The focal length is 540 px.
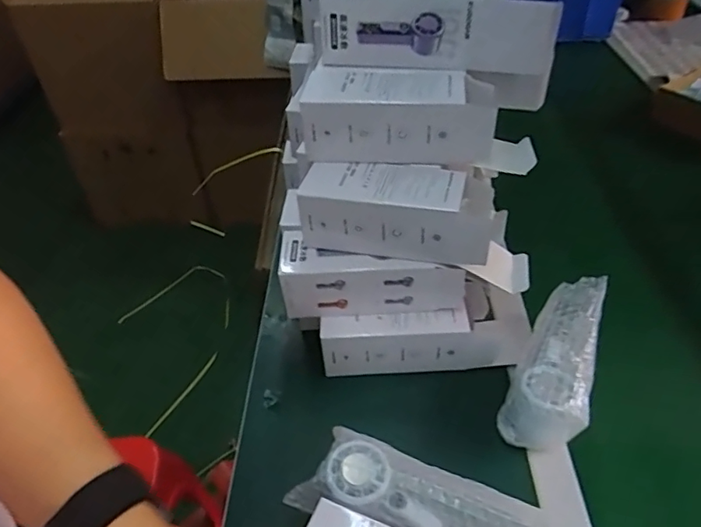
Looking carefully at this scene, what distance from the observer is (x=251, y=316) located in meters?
1.825

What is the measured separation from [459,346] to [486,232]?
144 millimetres

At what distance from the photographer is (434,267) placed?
1.809ft

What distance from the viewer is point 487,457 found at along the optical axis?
0.644 metres

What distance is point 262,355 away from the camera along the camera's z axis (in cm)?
71.8

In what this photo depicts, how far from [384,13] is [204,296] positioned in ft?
4.944

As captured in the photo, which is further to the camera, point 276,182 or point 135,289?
point 135,289

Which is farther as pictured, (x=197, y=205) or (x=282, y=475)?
(x=197, y=205)

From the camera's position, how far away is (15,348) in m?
0.313

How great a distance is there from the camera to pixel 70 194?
1.910 metres

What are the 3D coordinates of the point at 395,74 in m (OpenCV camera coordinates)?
(0.048, -0.204, 0.581)

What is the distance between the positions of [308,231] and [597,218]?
0.743 meters

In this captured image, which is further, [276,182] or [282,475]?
[276,182]

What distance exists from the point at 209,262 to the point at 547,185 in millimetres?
1194

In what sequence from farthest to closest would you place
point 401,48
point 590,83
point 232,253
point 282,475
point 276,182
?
point 232,253 > point 590,83 > point 276,182 > point 282,475 > point 401,48

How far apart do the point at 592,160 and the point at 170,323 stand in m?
1.459

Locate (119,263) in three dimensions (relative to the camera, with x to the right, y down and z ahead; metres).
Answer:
(-0.828, 0.001, 1.928)

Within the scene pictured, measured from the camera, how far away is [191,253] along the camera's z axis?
1.904 meters

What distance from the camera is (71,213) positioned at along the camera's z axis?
1.921 m

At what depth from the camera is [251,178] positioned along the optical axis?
180.1 centimetres

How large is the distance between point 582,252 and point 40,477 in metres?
1.084

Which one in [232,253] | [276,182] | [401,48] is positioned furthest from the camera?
[232,253]

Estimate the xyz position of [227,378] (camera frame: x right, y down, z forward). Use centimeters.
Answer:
(-41.3, 38.7, 181.1)
